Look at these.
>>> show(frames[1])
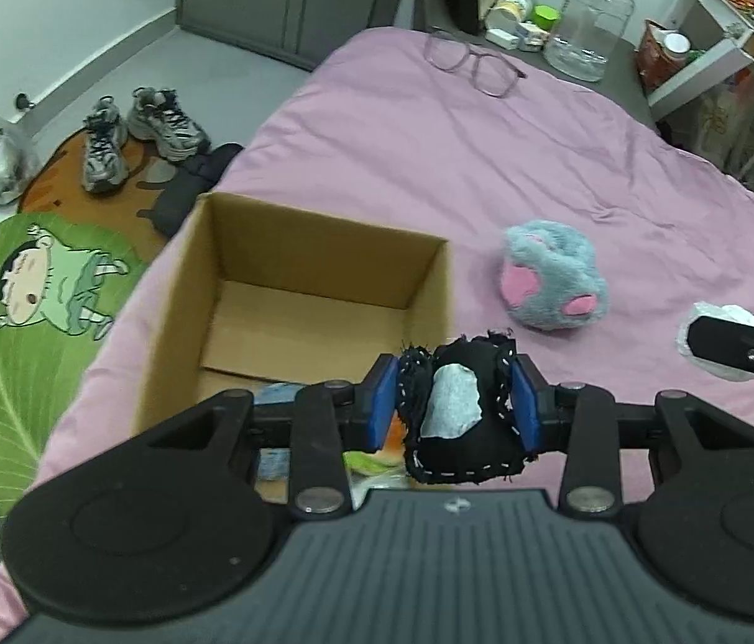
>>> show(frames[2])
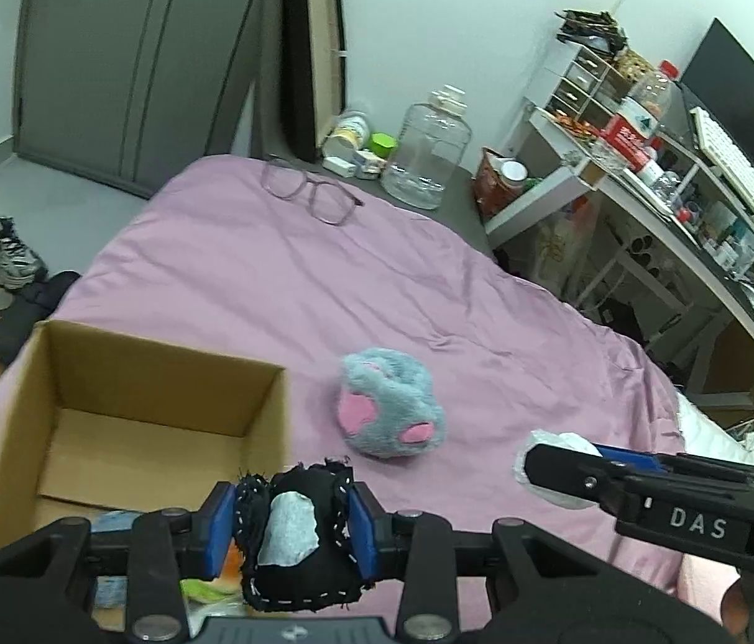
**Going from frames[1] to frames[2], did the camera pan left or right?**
right

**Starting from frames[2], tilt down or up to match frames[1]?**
down

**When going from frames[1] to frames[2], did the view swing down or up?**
up

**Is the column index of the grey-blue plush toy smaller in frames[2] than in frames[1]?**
yes

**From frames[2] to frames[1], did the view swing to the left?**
yes

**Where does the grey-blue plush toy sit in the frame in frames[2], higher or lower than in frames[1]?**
lower

